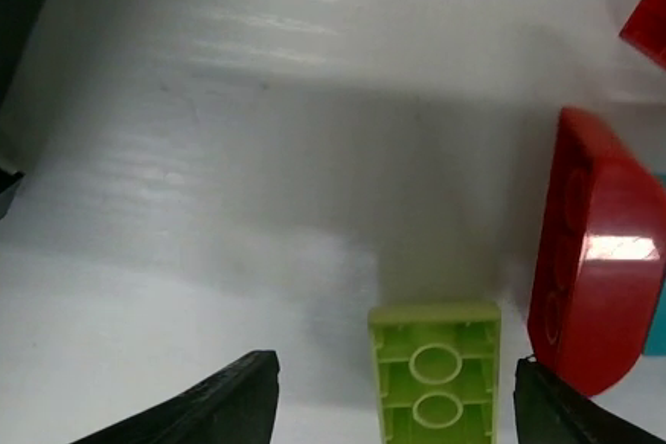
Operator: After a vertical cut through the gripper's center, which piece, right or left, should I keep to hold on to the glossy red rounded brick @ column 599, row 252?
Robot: Right
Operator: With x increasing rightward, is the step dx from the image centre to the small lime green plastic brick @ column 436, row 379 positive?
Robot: Yes
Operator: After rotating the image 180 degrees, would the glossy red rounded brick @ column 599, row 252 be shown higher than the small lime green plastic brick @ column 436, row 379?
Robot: No
